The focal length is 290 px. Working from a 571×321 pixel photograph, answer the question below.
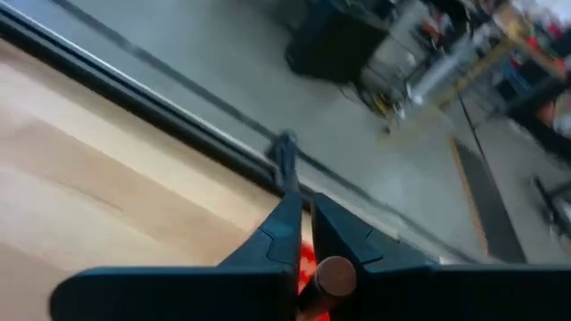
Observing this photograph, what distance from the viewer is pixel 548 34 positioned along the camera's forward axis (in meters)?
3.053

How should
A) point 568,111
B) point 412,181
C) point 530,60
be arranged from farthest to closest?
1. point 568,111
2. point 530,60
3. point 412,181

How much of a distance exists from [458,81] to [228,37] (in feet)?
8.803

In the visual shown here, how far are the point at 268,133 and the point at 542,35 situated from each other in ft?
11.080

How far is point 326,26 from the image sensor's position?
6.315 feet

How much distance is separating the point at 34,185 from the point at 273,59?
2140mm

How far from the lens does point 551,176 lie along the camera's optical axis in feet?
12.063

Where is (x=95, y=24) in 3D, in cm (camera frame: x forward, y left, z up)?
(150.8, 98.4, 71.2)

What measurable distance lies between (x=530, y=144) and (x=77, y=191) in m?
5.537

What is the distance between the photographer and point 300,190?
0.976 feet

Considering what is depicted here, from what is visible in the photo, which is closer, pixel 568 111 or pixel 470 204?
pixel 470 204

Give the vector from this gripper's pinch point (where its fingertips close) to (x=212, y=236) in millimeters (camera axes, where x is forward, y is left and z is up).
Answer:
(133, 69, -45)

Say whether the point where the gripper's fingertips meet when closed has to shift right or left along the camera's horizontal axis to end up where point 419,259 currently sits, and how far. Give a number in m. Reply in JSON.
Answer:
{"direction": "right", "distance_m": 0.019}

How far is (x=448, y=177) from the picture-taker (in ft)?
7.879

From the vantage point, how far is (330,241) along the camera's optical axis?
0.080 meters

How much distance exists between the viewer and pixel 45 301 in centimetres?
16.8

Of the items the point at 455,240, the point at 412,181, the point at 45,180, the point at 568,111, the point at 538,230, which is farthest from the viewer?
the point at 568,111

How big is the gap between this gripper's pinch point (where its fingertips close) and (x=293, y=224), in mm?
32

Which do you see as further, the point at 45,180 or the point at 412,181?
the point at 412,181

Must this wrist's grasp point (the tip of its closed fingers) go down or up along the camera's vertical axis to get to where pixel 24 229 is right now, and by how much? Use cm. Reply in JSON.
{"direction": "down", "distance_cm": 2.6}

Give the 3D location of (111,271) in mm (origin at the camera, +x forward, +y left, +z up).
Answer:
(34, 20, -13)

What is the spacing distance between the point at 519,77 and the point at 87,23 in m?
4.325

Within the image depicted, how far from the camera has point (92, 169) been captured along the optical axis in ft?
0.743

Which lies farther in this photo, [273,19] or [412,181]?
[273,19]

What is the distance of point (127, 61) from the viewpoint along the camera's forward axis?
1.467 meters

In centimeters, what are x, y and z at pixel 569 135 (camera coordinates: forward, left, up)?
(390.5, -388.5, 34.1)

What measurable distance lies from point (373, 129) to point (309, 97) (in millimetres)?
591
